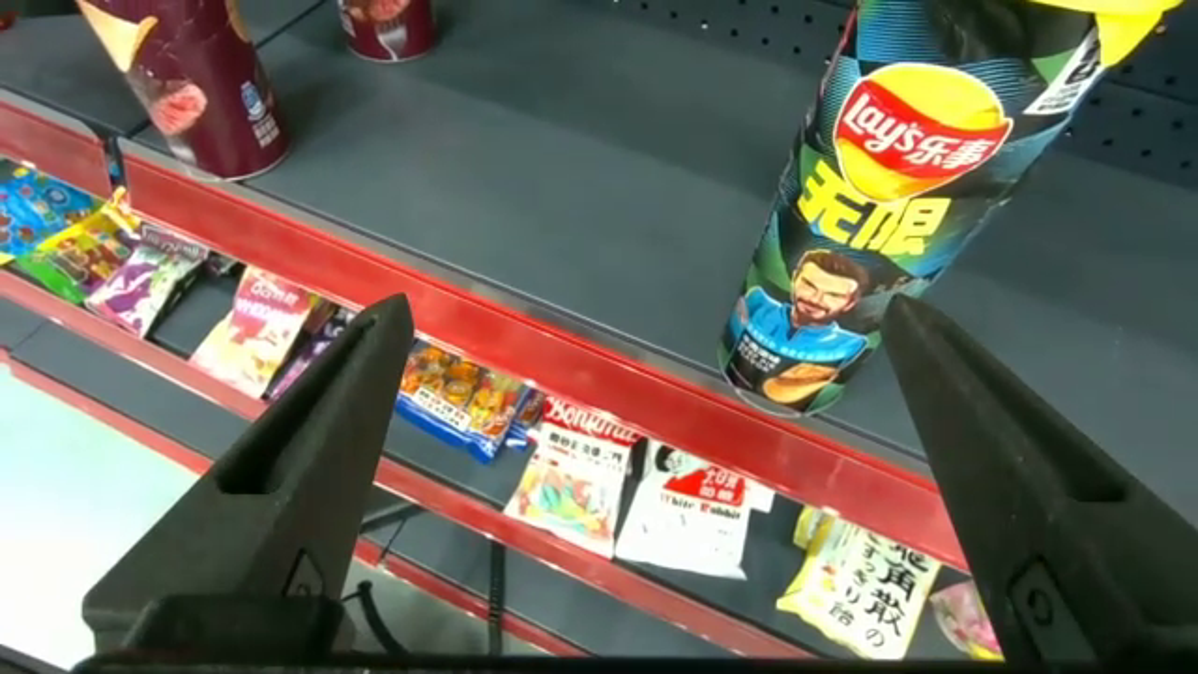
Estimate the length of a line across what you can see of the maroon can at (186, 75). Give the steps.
Actual size ≈ 6.4 cm
Endpoints: (143, 104), (248, 35)
Size in pixels = √((248 - 143)² + (104 - 35)²) = 126 px
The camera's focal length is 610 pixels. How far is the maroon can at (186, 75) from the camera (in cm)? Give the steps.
Depth = focal length · actual size / size in pixels = 610 · 6.4 / 126 = 31.0 cm
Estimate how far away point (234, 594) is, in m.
0.065
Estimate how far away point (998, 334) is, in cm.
33.9
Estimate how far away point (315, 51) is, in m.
0.449
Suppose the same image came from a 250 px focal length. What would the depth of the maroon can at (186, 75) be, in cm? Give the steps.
Depth = focal length · actual size / size in pixels = 250 · 6.4 / 126 = 12.7 cm
